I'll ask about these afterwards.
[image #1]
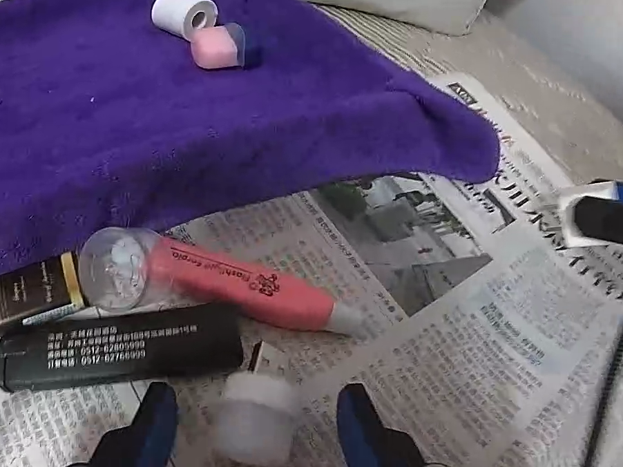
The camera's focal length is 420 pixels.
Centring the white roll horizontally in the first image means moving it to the right.
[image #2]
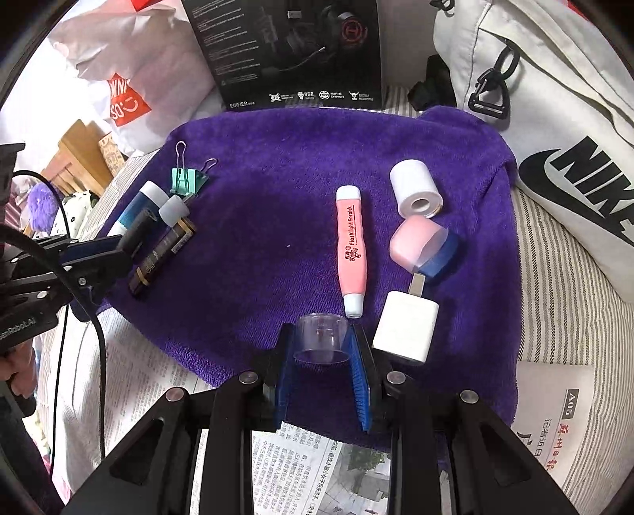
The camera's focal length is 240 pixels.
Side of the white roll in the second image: right.
